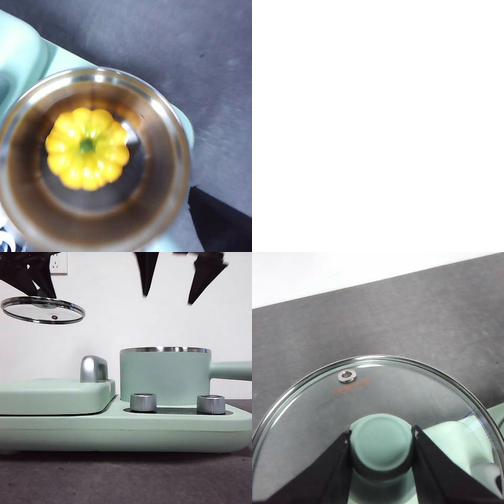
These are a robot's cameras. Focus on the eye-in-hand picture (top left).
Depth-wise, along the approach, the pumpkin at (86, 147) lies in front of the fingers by 109 mm.
